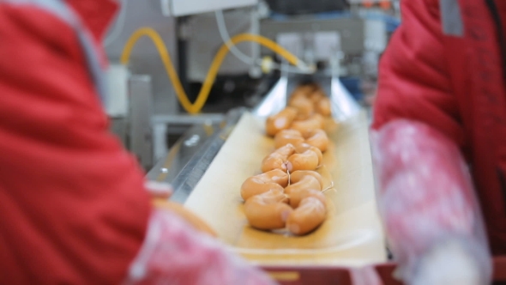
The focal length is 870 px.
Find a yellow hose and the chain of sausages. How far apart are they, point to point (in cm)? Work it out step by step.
Yellow hose: at (211, 70), depth ≈ 288.2 cm
Chain of sausages: at (291, 166), depth ≈ 191.6 cm
Difference across the image ≈ 36.6 cm
Depth difference = 288.2 − 191.6 = 96.6 cm
Total distance = √(difference across the image² + depth difference²) = √(36.6² + 96.6²) = 103.3 cm
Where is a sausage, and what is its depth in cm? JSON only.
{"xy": [268, 210], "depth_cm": 165.6}
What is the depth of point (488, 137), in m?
1.327
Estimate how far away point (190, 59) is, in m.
2.908
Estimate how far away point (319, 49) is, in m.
2.999
